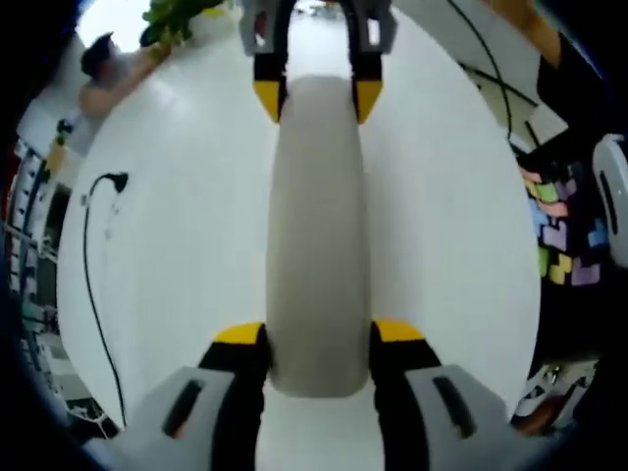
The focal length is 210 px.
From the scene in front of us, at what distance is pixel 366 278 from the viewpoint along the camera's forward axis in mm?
103

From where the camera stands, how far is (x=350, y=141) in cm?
12.1

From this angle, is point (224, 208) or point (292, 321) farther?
point (224, 208)

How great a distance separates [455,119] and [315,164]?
0.212 metres

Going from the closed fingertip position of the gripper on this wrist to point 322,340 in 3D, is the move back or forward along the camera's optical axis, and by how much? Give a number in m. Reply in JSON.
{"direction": "back", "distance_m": 0.036}

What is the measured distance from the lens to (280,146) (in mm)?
124

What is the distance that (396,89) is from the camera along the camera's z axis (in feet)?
0.668

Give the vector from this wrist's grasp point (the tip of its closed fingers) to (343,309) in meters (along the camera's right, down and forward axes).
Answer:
(0.014, -0.013, -0.032)

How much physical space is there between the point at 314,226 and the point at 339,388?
3.41 inches

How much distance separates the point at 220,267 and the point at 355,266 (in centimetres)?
12.1

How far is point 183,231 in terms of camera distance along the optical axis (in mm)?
175

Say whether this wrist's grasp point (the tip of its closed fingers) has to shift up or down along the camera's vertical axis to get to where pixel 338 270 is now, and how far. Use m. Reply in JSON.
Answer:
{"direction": "up", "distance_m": 0.032}

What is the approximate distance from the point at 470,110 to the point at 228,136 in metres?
0.322

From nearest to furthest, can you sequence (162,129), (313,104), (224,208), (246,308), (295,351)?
1. (295,351)
2. (313,104)
3. (246,308)
4. (224,208)
5. (162,129)

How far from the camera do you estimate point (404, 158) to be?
0.173 m

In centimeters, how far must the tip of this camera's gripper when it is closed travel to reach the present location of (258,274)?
5.9

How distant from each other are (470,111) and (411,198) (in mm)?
191

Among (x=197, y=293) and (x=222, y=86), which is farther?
(x=222, y=86)

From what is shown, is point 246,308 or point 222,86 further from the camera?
point 222,86

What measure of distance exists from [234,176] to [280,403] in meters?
0.214

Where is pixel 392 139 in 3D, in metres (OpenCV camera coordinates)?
(0.071, -0.091, 0.180)

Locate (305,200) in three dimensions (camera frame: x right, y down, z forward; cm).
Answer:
(-0.7, -1.6, 10.6)

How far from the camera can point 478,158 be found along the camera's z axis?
16.7cm

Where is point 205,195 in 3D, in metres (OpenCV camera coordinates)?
(-0.116, -0.036, 0.183)

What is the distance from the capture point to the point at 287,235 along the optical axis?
104 mm

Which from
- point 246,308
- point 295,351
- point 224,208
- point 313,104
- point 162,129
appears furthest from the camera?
point 162,129

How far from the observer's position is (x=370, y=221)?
15.9cm
